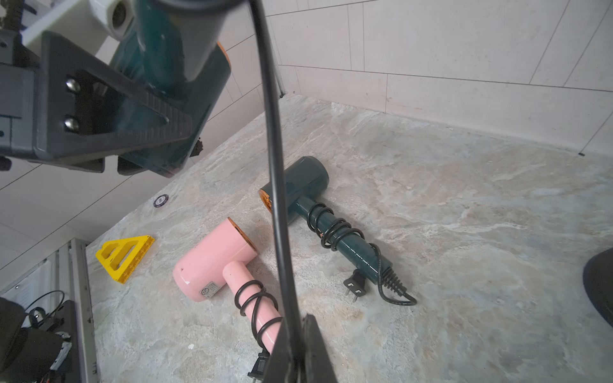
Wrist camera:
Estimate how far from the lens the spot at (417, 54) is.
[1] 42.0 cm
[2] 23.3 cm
[1]
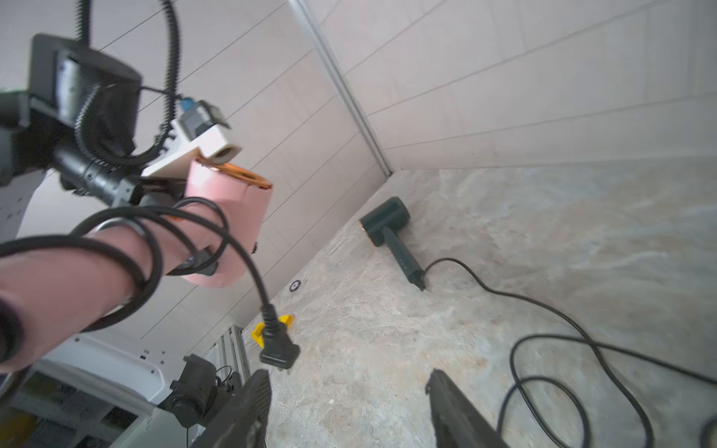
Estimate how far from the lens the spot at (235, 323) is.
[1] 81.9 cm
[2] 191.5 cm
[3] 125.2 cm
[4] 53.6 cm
[1]
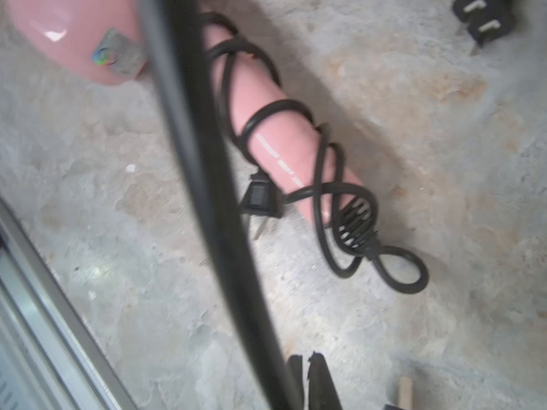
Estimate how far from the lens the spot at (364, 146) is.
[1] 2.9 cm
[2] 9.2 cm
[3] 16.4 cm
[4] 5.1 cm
[3]
